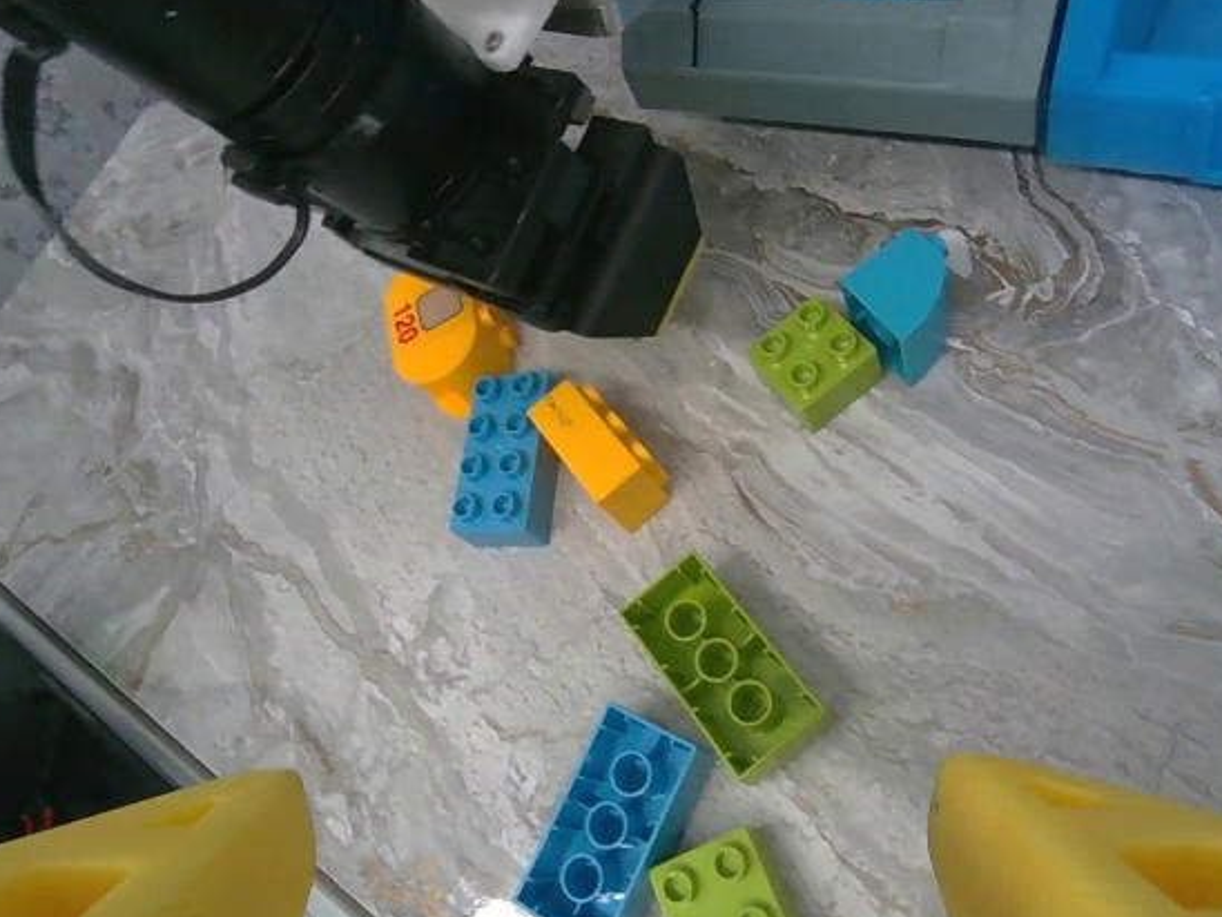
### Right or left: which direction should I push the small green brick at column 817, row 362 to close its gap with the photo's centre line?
left

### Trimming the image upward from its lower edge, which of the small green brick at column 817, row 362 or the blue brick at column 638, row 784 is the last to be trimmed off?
the small green brick

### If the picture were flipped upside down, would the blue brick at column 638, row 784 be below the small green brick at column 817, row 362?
no

